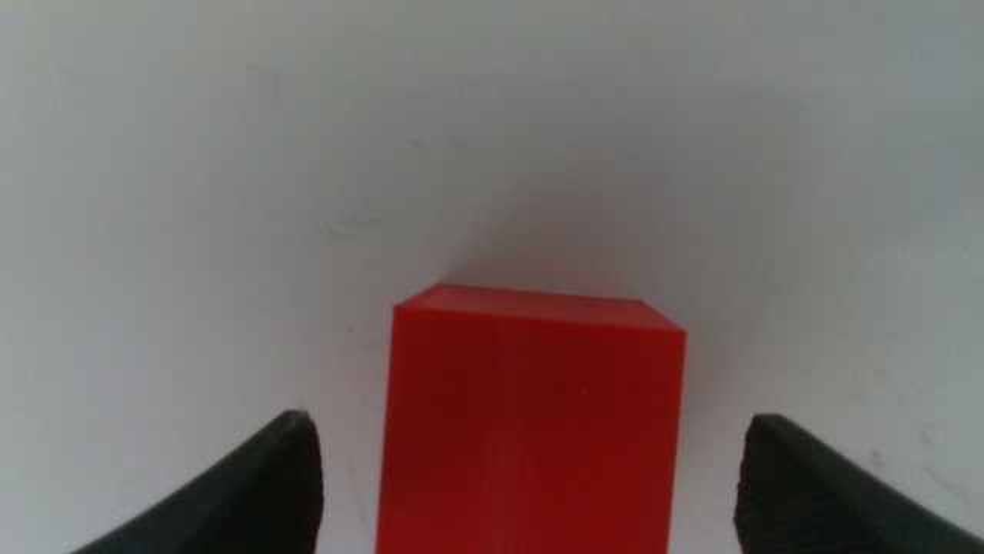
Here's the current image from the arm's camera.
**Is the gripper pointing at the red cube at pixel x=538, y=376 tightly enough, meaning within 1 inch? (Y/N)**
Y

